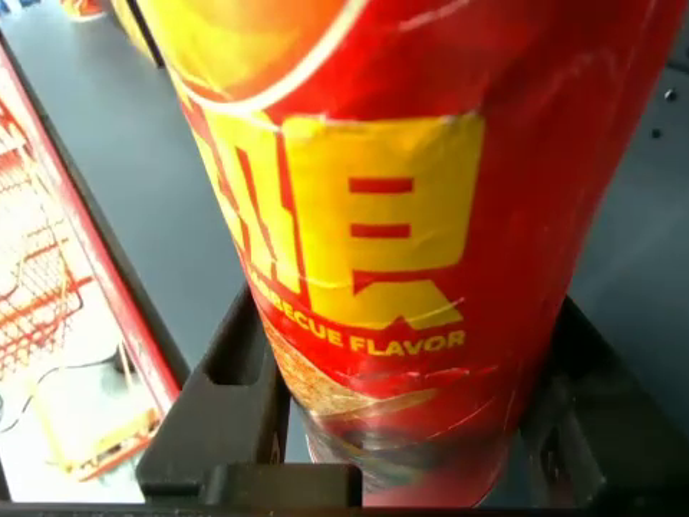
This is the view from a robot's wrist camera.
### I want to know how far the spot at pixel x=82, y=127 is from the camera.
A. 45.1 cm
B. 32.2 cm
A

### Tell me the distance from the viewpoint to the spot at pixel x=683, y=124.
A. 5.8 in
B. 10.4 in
B

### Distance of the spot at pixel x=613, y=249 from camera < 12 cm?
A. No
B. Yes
A

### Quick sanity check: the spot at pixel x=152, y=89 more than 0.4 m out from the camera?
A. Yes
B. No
A

